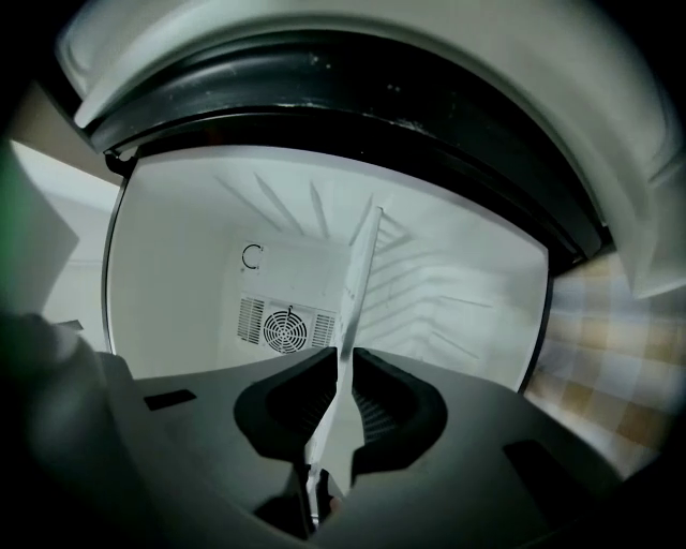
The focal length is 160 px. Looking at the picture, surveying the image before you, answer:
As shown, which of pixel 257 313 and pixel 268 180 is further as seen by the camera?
pixel 257 313

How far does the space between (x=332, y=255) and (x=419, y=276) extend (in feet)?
0.485

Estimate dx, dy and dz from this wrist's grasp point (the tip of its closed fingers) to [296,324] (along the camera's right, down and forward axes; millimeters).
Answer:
(-77, 39, 163)

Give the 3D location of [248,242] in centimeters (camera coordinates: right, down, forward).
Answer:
(-17.4, -5.2, 26.6)

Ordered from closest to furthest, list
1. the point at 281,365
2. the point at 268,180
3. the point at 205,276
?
the point at 281,365
the point at 268,180
the point at 205,276

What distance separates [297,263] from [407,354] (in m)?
0.251

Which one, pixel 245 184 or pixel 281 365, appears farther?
pixel 245 184

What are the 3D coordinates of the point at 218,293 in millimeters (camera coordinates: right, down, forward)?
(-234, 40, 255)

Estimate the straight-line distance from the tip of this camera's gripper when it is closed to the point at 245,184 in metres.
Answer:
0.144

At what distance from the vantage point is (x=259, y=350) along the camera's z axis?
10.41 inches

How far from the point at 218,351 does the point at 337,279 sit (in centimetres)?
28.1

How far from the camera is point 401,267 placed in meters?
0.248

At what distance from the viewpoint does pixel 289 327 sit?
0.268 meters

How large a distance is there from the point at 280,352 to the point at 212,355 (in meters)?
0.148

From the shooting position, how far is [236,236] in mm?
263

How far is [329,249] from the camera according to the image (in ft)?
0.886

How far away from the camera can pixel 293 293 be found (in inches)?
10.68

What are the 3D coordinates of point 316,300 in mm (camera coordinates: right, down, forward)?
(-47, 50, 273)

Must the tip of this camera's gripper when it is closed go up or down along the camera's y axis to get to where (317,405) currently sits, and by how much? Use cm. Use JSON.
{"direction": "down", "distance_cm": 2.7}

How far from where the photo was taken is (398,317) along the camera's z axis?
257 mm

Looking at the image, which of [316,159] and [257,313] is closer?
[316,159]

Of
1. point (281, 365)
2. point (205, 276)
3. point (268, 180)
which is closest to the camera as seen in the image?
point (281, 365)

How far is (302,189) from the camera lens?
11.1 cm

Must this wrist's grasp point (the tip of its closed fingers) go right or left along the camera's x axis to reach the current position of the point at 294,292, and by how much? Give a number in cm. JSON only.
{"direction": "left", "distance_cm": 8.0}

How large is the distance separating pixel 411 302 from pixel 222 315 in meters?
0.344

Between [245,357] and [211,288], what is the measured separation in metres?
0.145

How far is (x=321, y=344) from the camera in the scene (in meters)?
0.269
